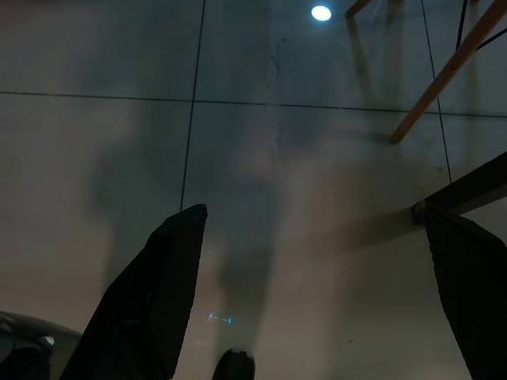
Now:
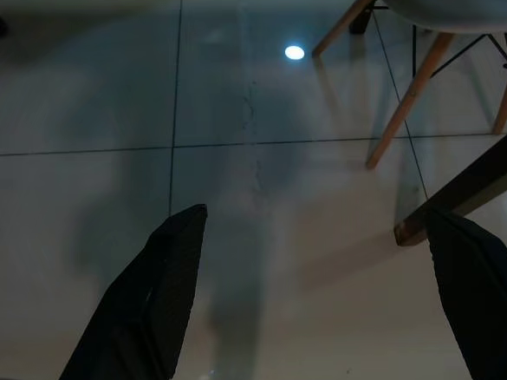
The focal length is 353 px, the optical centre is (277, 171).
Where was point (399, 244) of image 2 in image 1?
[415, 223]
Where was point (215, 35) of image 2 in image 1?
out of view
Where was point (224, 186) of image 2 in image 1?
[243, 146]
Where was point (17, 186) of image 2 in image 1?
[35, 127]
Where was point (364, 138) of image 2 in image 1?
[392, 110]
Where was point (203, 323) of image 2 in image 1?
[211, 279]
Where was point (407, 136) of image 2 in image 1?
[438, 112]
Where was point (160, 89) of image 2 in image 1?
[184, 39]
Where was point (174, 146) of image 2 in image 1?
[194, 100]
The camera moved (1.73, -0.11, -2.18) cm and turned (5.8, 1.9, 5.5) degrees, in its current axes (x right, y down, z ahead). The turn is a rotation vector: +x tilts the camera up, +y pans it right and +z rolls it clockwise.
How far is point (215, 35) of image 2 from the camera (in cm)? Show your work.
In image 1: out of view, so can't triangulate
Estimated depth ≈ 98.7 cm
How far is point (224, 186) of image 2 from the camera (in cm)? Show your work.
In image 1: (243, 146)
Lens distortion: small
With the camera's turn undone = (243, 146) rotated by (-5.8, -1.9, -5.5) degrees = (231, 186)
Parallax in x = 231 − 224 = 7 px, too small to triangulate
Estimated depth ≈ 80.2 cm
